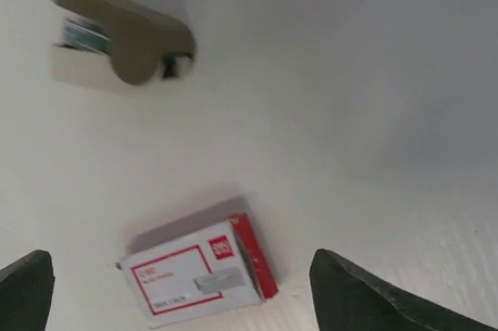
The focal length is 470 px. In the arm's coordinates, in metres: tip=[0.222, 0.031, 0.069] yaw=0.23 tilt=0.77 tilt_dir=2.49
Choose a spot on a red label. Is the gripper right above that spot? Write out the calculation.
Red label: at (219, 242)
Going straight down, the gripper lands at: (255, 207)
Offset right in the picture ≈ -0.011 m
Offset up in the picture ≈ -0.014 m
Picture right, in the arm's axes = (cos(yaw), sin(yaw)) = (cos(0.23), sin(0.23)) = (0.974, 0.228)
Picture up, in the arm's axes = (-sin(yaw), cos(yaw)) = (-0.228, 0.974)
Move = offset right × picture right + offset up × picture up = -0.011 × (0.974, 0.228) + (-0.014) × (-0.228, 0.974) = (-0.008, -0.016) m
Goal = tip + move = (0.222, 0.031) + (-0.008, -0.016) = (0.214, 0.015) m
Length of the move = √((-0.008)² + (-0.016)²) = 0.018 m
Lined up (within 0.02 m)? 0.018 < 0.02, so yes
